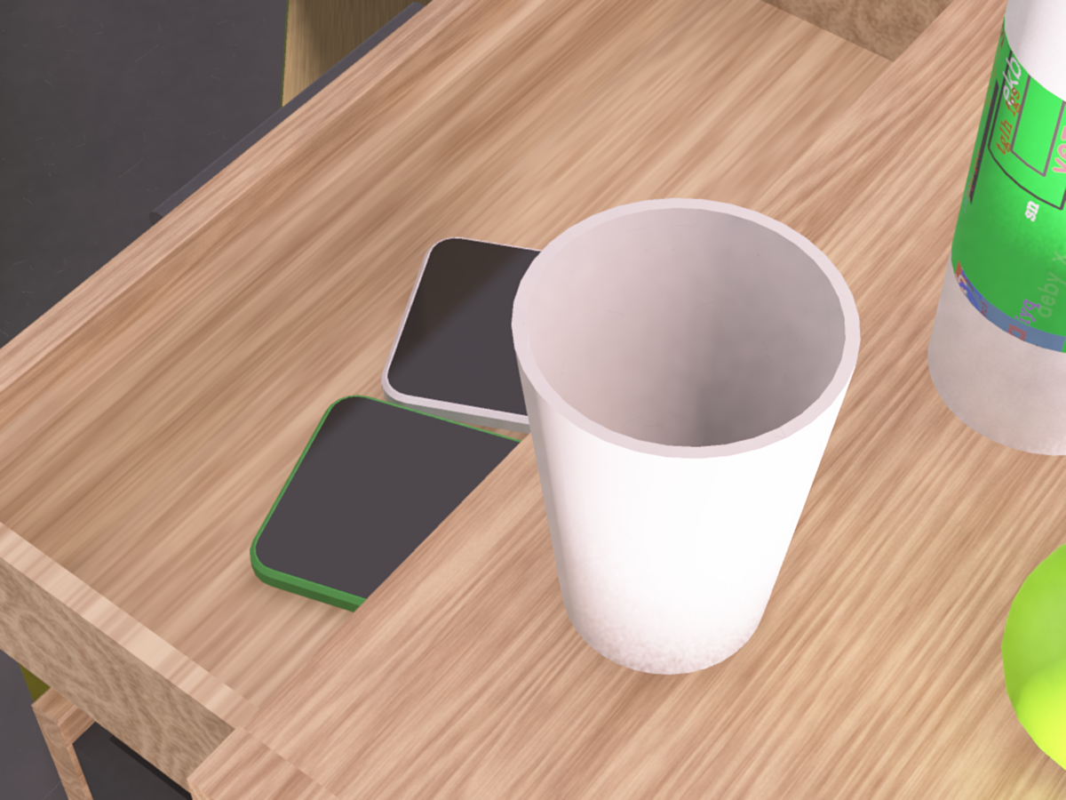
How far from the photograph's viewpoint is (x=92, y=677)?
0.55m

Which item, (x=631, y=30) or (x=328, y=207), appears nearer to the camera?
(x=328, y=207)

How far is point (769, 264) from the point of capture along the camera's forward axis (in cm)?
42.8

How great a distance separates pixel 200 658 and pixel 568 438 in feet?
0.75

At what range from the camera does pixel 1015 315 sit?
474mm

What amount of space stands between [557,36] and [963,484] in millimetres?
267

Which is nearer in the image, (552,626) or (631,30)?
(552,626)

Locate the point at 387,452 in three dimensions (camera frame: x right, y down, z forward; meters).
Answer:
(-0.046, 0.017, 0.622)

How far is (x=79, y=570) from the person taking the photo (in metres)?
0.60

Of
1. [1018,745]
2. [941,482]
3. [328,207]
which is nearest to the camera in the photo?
[1018,745]

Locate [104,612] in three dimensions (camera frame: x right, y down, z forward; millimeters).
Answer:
(-114, 56, 518)

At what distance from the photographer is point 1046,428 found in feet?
1.64

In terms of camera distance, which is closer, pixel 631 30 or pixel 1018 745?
pixel 1018 745

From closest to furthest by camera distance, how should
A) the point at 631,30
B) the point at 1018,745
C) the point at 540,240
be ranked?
the point at 1018,745, the point at 540,240, the point at 631,30

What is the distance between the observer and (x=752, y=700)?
461 millimetres

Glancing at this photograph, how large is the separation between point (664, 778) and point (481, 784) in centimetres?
4.2

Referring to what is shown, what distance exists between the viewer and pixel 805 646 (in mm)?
470

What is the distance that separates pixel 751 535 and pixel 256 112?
230.5cm

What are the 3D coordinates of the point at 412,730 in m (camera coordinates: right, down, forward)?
(-0.028, 0.077, 0.456)

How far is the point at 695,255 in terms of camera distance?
436 mm

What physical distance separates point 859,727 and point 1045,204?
0.13m

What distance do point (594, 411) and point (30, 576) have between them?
0.555 feet

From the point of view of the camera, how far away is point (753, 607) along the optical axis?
45.3cm
